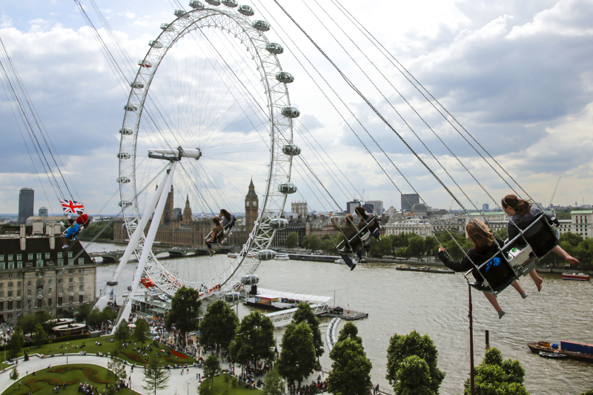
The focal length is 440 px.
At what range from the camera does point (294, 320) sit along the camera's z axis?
65.0 ft

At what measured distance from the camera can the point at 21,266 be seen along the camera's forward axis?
27422 mm

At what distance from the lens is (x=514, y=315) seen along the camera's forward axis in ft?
86.9

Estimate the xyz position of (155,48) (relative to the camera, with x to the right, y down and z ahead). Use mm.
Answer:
(-9522, -10047, 30000)

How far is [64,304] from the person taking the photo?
92.2 feet

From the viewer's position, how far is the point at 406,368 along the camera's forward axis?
13680 millimetres

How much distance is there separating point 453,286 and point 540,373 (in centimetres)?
2003

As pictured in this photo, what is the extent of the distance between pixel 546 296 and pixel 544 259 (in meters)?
16.2

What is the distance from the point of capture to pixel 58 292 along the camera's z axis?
28031 millimetres

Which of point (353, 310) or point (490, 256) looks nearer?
point (490, 256)

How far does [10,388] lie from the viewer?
1560 centimetres

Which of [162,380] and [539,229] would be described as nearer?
[539,229]

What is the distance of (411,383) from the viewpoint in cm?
1355

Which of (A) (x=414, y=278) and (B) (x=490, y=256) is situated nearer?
(B) (x=490, y=256)

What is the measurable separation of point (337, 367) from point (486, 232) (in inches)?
437

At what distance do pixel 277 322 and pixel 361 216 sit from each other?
19544mm

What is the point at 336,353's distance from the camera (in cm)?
1562

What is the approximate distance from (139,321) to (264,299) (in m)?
13.6

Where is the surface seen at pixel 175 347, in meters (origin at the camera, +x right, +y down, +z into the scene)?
(-6.12, 7.56, 22.45)

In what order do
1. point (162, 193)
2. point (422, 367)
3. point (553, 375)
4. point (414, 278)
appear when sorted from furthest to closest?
point (414, 278) > point (162, 193) > point (553, 375) > point (422, 367)

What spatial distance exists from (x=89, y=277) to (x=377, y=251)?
150 feet

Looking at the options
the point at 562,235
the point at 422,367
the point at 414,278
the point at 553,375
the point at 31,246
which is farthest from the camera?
the point at 562,235

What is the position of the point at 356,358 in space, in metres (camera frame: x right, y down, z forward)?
(2.03, 5.47, 15.12)
